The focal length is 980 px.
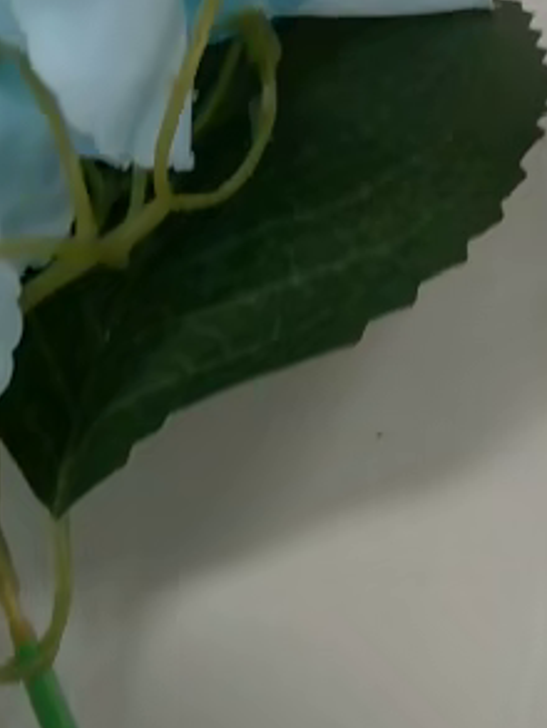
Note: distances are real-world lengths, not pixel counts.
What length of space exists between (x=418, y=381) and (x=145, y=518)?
0.144ft

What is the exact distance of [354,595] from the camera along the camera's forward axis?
135 mm

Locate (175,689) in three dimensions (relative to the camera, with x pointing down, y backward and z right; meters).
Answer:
(0.045, -0.131, -0.013)

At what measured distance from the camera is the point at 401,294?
107 millimetres

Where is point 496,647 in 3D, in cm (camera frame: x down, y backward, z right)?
(4.0, -13.5, 3.1)

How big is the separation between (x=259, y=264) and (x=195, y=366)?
0.013m

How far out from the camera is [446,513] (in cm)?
13.8

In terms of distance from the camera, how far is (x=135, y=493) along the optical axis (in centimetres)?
13.7

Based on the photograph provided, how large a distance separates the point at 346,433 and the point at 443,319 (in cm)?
2.3

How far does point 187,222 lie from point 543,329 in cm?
6.3

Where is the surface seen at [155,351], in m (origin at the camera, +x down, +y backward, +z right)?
(-0.001, -0.103, -0.012)

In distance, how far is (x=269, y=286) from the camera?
10.5 centimetres

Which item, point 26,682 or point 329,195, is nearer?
point 329,195

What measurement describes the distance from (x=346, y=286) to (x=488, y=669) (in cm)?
6.3

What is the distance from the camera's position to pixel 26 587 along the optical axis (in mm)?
133

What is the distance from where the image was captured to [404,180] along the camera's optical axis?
11.1 cm

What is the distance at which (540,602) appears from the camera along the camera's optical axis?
0.447 ft

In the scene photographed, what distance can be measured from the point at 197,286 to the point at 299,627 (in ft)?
0.180

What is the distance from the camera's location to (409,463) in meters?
0.140
